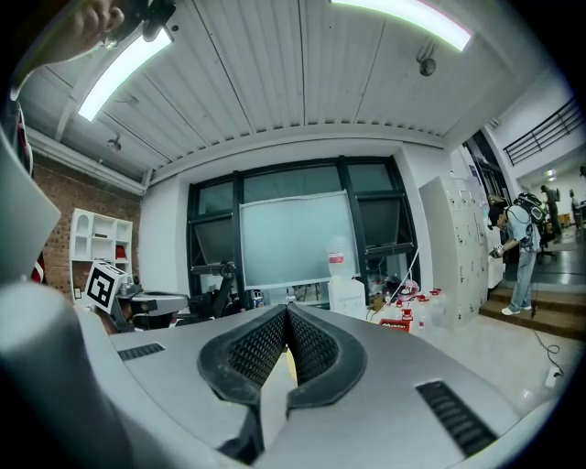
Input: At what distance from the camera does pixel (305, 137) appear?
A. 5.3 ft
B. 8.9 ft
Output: A. 5.3 ft
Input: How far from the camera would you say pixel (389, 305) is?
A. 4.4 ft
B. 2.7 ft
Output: A. 4.4 ft
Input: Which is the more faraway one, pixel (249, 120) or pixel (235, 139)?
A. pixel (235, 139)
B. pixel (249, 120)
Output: A. pixel (235, 139)
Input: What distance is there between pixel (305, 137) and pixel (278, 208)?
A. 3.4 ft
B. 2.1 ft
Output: A. 3.4 ft
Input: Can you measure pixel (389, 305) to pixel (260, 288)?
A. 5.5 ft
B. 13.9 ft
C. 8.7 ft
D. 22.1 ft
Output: A. 5.5 ft
